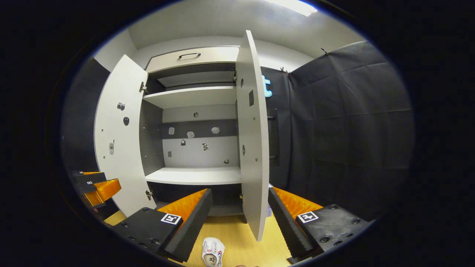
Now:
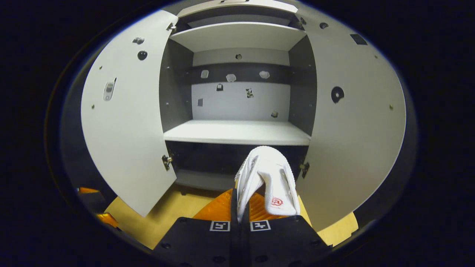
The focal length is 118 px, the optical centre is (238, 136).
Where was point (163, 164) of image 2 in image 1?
[146, 196]
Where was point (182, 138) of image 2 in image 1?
[158, 180]
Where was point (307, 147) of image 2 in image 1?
[241, 184]
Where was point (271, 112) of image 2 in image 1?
[223, 159]
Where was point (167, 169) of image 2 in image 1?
[149, 199]
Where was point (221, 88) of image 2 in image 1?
[184, 143]
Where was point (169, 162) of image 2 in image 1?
[150, 195]
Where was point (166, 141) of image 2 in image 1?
[147, 182]
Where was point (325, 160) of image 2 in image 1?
[247, 194]
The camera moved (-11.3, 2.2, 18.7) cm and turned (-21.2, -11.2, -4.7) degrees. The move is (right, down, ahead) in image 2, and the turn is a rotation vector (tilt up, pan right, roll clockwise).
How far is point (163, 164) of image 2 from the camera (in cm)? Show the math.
Same point in image 1: (146, 196)
Lens distortion: too large to triangulate
Estimated depth ≈ 32.0 cm
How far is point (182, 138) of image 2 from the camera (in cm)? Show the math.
Same point in image 1: (158, 180)
Lens distortion: too large to triangulate
Estimated depth ≈ 32.4 cm
